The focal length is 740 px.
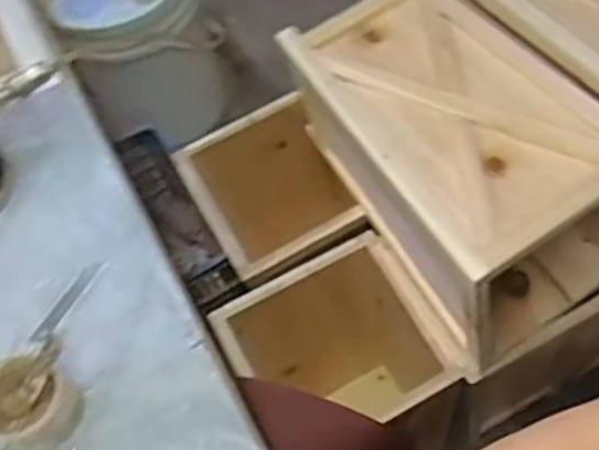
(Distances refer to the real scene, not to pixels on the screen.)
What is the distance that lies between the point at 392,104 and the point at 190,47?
739mm

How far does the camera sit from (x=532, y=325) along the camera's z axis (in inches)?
36.63

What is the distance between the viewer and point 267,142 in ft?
4.01

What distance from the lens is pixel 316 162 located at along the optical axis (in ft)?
4.10

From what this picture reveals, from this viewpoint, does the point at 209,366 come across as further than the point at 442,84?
No

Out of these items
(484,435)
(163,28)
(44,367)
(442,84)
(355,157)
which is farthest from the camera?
(163,28)

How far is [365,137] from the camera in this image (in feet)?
2.75

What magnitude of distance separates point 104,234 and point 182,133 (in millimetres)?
816

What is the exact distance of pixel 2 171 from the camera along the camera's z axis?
88.8cm

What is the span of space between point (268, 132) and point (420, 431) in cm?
56.2

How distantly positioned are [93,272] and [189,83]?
815mm

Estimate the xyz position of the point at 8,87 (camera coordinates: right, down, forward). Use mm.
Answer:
(-300, -142, 865)

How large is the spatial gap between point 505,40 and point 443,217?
10.80 inches

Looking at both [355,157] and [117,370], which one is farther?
[355,157]

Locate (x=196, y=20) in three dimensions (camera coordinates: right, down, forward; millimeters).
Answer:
(-194, -401, 1569)

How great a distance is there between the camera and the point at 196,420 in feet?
2.33

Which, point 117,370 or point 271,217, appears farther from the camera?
point 271,217

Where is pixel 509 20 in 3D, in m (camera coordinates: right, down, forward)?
(0.263, -0.255, 0.918)

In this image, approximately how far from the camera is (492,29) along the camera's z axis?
0.91m

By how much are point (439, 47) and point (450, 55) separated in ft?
0.07

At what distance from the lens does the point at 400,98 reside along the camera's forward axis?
2.840 ft

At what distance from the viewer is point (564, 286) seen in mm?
953

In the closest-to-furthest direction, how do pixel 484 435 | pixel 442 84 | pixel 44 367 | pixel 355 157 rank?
pixel 44 367 → pixel 442 84 → pixel 355 157 → pixel 484 435
